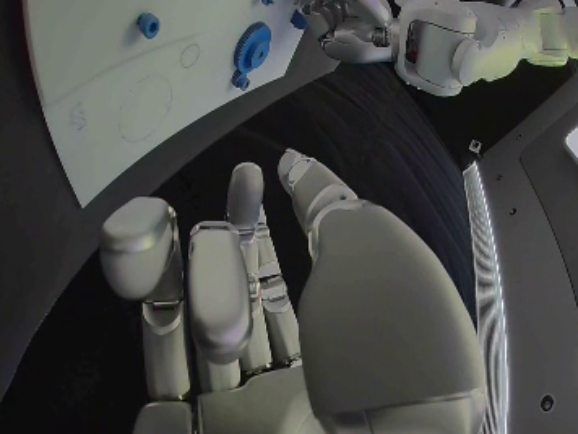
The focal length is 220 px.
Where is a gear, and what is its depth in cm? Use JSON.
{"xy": [252, 52], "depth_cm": 23.5}
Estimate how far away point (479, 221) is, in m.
1.71
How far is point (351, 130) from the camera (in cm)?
125.0
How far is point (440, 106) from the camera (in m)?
2.23
